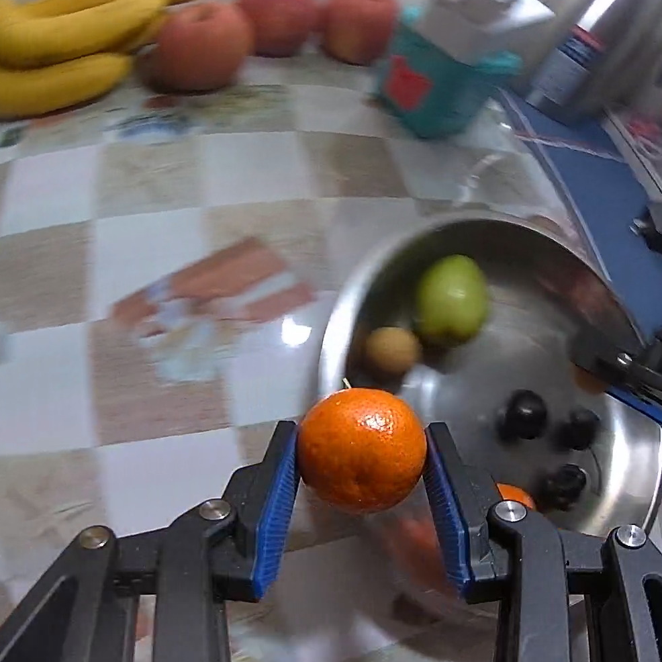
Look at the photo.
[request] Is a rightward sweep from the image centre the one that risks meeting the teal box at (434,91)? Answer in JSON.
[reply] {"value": "yes"}
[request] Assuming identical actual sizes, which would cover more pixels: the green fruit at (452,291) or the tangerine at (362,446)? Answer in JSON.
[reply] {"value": "the tangerine"}
